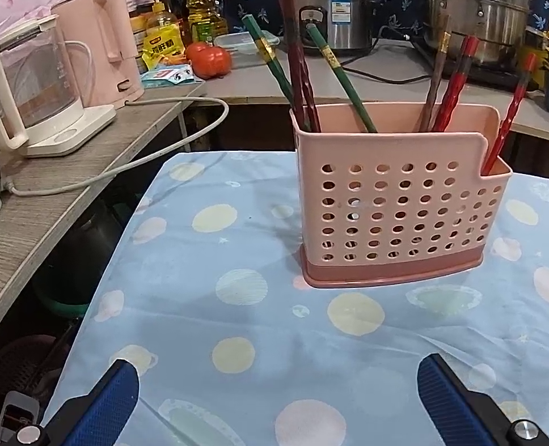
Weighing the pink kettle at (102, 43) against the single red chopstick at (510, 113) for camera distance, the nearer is the single red chopstick.
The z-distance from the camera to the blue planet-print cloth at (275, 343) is 26.4 centimetres.
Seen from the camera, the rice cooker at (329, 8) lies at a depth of 72.5 centimetres.
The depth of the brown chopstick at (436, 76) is 25.3 centimetres.
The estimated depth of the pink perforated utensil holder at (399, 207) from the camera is 25.2 centimetres.
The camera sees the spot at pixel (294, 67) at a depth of 22.8 centimetres.
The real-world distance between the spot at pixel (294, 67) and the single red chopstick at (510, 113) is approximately 20.0 centimetres.
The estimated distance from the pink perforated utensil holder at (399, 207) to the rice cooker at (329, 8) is 69.9 centimetres.
